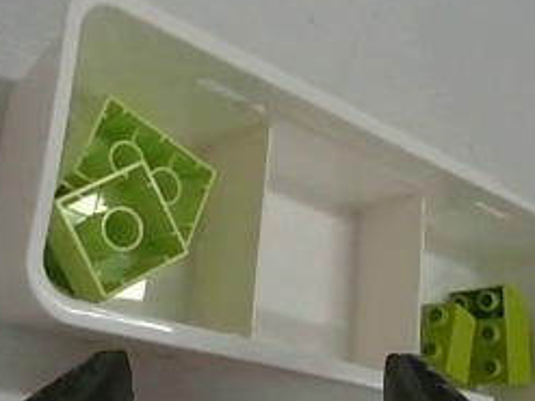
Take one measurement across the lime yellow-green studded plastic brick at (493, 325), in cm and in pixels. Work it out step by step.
Physical size ≈ 4.7 cm
Opposite edges: (484, 288), (507, 383)
Size in the image = √((507 − 484)² + (383 − 288)²) = 98 px
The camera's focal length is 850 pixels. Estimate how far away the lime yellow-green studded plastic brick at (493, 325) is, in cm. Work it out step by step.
Distance from the camera = focal length × physical size / size in the image = 850 × 4.7 / 98 = 40.8 cm
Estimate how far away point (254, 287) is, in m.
0.288
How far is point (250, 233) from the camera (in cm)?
29.7
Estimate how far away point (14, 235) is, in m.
0.230
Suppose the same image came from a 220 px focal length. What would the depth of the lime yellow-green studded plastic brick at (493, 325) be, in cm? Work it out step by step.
Distance from the camera = focal length × physical size / size in the image = 220 × 4.7 / 98 = 10.6 cm
